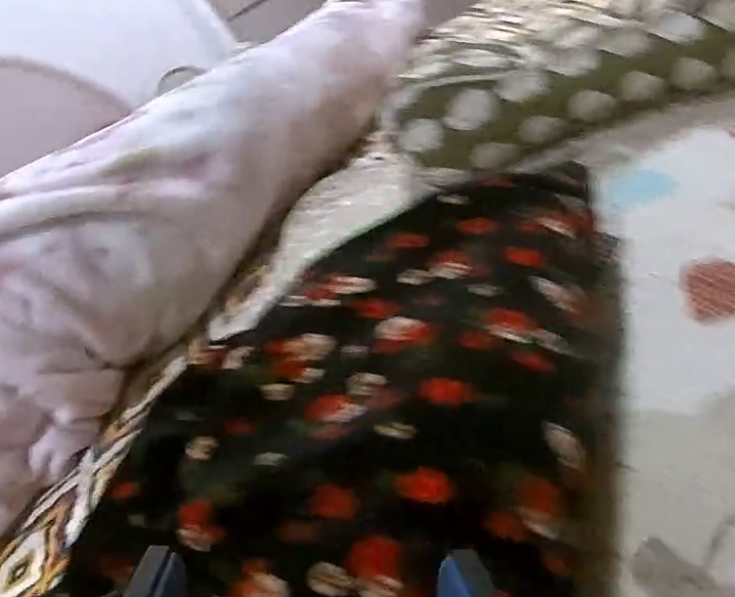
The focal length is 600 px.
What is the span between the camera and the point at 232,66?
73.1 centimetres

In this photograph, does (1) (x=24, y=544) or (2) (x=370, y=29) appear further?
(2) (x=370, y=29)

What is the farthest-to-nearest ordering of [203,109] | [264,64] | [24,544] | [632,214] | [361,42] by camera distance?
[361,42] → [264,64] → [203,109] → [24,544] → [632,214]

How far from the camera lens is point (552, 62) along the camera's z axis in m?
0.498

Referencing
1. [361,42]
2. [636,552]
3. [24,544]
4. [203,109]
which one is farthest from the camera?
[361,42]

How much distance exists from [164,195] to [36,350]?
19.6cm

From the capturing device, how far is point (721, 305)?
0.299 metres

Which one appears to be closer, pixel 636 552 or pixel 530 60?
pixel 636 552

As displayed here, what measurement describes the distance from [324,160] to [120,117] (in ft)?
3.901

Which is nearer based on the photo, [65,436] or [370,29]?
[65,436]

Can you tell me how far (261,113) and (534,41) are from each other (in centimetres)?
32.7

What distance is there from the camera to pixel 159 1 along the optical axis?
6.483 ft

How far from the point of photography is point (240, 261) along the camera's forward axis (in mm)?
715

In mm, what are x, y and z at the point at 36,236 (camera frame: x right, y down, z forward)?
(-308, -69, 504)

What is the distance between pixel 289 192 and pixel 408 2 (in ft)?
2.413

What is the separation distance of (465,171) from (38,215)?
399 millimetres

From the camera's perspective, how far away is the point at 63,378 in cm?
51.2

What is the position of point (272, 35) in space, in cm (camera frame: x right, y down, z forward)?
(-35.4, -107.1, 222.9)

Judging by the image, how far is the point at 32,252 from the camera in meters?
0.499

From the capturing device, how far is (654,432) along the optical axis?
0.861 feet

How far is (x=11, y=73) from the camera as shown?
1.392 meters

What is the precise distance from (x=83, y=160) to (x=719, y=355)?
0.572 m

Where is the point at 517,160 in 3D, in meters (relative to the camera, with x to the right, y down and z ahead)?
(0.138, -0.129, 0.530)
